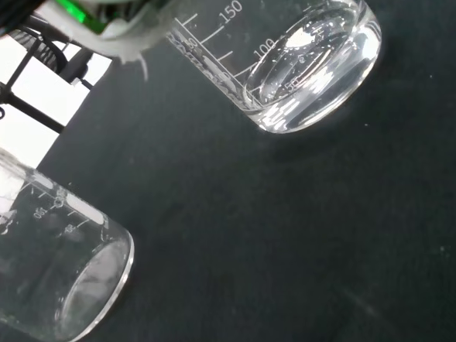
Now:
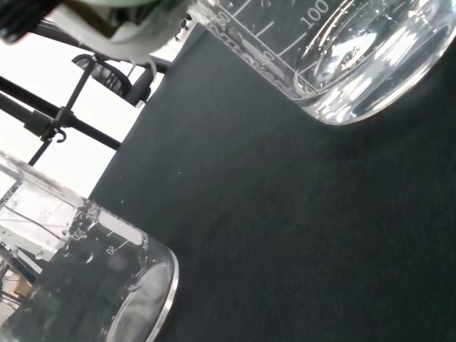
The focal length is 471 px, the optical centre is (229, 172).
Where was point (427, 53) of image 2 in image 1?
[348, 82]
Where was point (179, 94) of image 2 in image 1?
[128, 85]
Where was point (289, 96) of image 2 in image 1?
[239, 107]
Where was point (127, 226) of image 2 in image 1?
[89, 207]
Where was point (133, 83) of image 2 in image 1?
[69, 60]
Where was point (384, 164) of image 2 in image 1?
[310, 168]
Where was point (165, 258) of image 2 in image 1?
[122, 237]
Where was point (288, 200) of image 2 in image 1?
[233, 192]
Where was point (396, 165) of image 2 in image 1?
[318, 170]
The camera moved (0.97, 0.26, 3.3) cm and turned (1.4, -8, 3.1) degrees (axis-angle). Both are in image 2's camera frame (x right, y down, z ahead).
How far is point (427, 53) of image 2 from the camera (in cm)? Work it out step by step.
Match in image 1: (348, 82)
Lens distortion: small
Without the rotation = (348, 82) rotated by (-1.4, 8, -3.1) degrees = (415, 82)
Shift in y = 82 - 53 = 29 px
Pixels from centre = 82 - 172 = -90 px
Depth = (focal length · move down - pixels from centre · move ahead) / shift = (471 · 0.26 - (-90) · 3.3) / 29 = (122.46 - (-297)) / 29 = 419.46 / 29 = 14.5 cm
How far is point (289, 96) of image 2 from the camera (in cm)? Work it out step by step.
Match in image 1: (239, 107)
Lens distortion: small
Without the rotation = (239, 107) rotated by (-1.4, 8, -3.1) degrees = (302, 116)
Shift in y = 116 - 96 = 20 px
Pixels from centre = 116 - 172 = -56 px
Depth = (focal length · move down - pixels from centre · move ahead) / shift = (471 · 0.26 - (-56) · 3.3) / 20 = (122.46 - (-184.8)) / 20 = 307.26 / 20 = 15.4 cm
